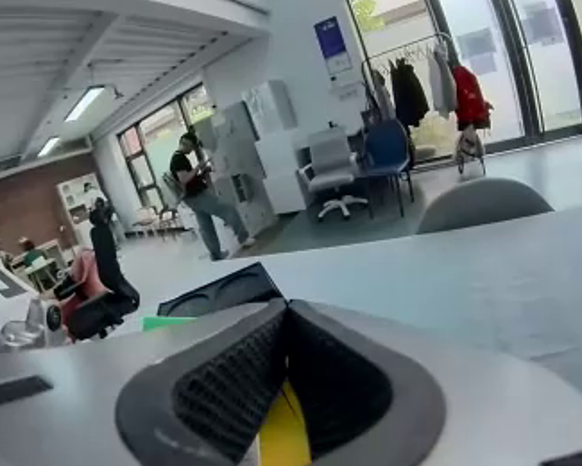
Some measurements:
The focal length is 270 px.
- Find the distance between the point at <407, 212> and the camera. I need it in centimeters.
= 237.6
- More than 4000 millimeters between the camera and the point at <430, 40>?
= nope
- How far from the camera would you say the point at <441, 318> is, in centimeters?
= 39.1
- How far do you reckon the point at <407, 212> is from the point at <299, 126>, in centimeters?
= 185.9
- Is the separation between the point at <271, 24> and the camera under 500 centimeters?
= yep
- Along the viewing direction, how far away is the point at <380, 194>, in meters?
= 2.978
